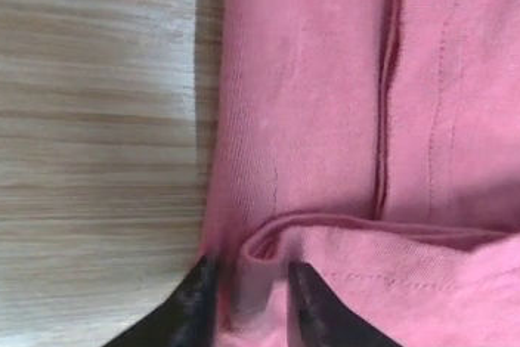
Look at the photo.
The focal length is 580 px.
end effector to the pink cloth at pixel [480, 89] axial:
42 mm.
gripper lateral delta to the pink cloth:
62 mm right.
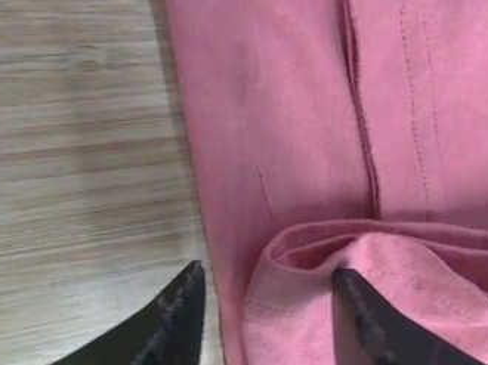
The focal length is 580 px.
end effector to the pink cloth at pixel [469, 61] axial:
51 mm.
gripper lateral delta to the pink cloth:
55 mm right.
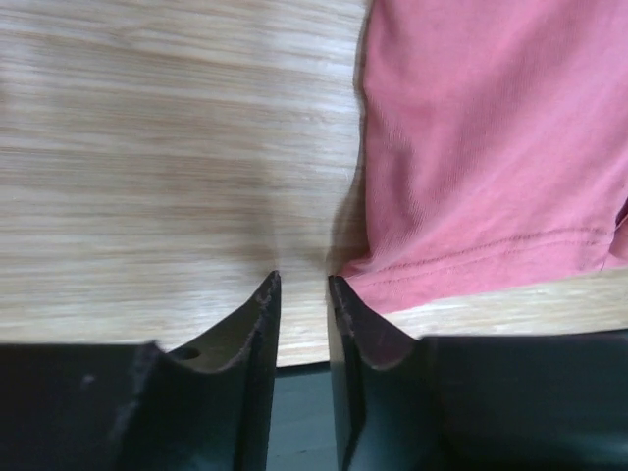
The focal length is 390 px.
end effector to the pink cloth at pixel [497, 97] axial:
44 mm.
gripper lateral delta to the pink cloth:
69 mm right.
